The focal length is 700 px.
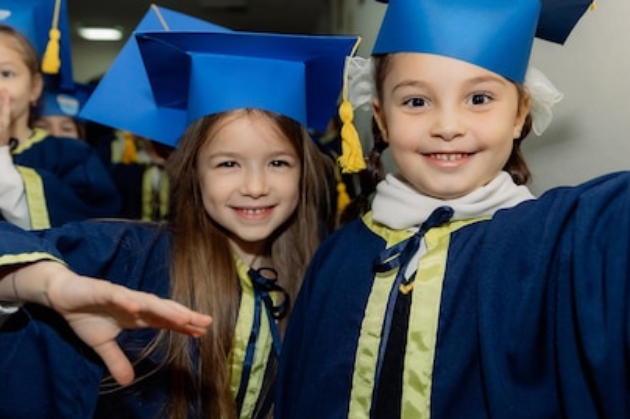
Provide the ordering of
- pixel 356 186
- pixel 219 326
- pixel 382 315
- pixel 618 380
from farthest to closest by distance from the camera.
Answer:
pixel 356 186
pixel 219 326
pixel 382 315
pixel 618 380

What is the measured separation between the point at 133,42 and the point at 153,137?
7.3 inches

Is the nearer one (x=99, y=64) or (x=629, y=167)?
(x=629, y=167)

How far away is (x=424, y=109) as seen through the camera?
951 mm

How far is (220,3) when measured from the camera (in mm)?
6756

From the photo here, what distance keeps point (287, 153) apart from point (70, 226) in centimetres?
40

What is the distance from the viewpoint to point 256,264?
1.39 metres

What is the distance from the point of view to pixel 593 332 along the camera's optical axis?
69 cm

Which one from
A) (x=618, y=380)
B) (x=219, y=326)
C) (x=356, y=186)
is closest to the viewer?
(x=618, y=380)

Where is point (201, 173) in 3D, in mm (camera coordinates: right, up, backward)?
(-208, 67, -1294)

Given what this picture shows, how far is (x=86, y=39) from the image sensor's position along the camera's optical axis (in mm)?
8832

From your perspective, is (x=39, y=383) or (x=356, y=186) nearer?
(x=39, y=383)

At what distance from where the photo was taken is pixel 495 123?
3.08 feet

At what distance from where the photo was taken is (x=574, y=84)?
1161 mm

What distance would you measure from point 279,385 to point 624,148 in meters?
0.64

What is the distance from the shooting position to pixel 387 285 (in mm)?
960

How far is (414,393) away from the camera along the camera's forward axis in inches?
35.0

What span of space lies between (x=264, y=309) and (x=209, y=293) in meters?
0.11

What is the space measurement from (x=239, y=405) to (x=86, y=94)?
1.91 meters

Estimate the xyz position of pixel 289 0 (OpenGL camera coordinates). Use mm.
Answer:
(-244, 1992, -6586)

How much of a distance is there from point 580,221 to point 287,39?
641 millimetres

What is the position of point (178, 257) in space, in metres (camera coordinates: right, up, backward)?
(-0.24, -0.09, -1.26)

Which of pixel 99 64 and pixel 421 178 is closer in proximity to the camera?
pixel 421 178
